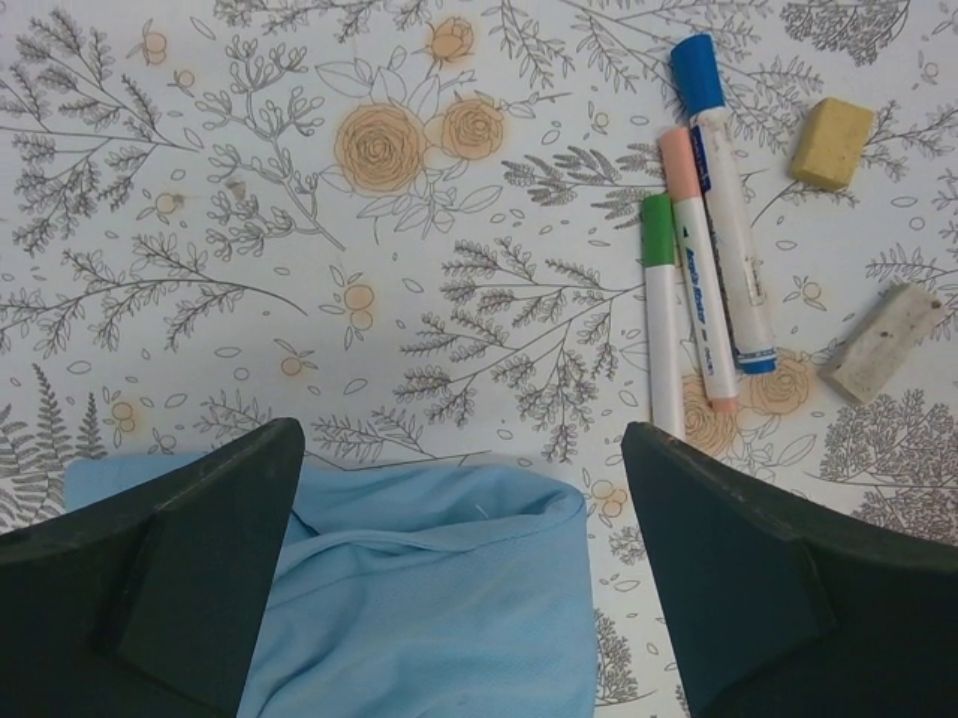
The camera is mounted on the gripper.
Can you estimate how long the tan block at (840, 126) is? I need it in cm.
Answer: 4
In this image, is the tan block at (840, 126) narrower than 1 centimetre? Answer yes or no.
Answer: No.
